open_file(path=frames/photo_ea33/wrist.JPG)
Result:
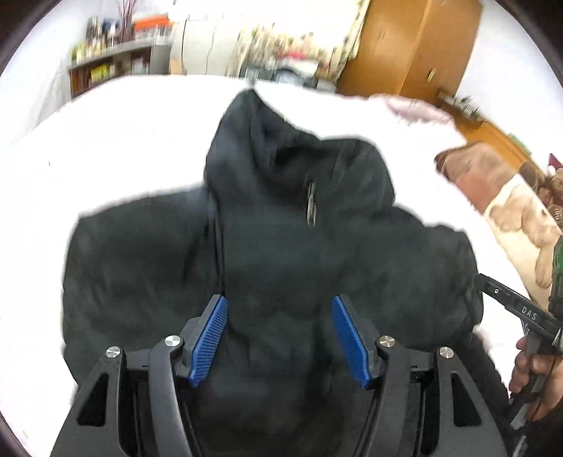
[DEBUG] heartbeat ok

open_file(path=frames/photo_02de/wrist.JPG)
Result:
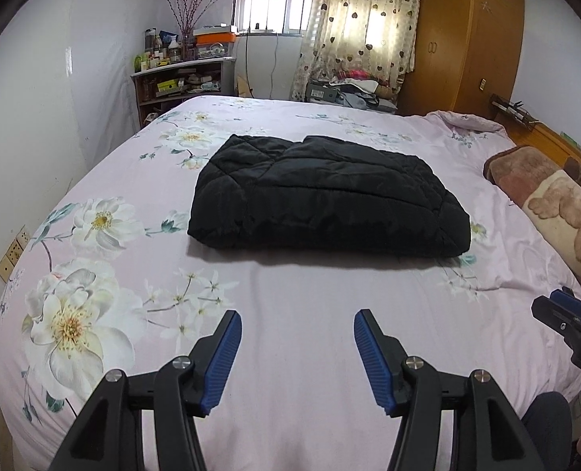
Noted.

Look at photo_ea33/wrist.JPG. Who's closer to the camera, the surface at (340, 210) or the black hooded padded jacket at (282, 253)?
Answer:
Looking at the surface at (340, 210) and the black hooded padded jacket at (282, 253), the camera sits closer to the black hooded padded jacket at (282, 253).
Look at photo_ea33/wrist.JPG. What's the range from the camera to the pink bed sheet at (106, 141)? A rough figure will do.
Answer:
Along the camera's viewing axis, the pink bed sheet at (106, 141) is 0.27 m out.
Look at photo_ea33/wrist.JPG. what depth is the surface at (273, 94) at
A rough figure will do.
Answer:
The estimated depth of the surface at (273, 94) from the camera is 0.67 m.
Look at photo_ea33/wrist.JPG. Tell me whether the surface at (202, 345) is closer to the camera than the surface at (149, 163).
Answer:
Yep
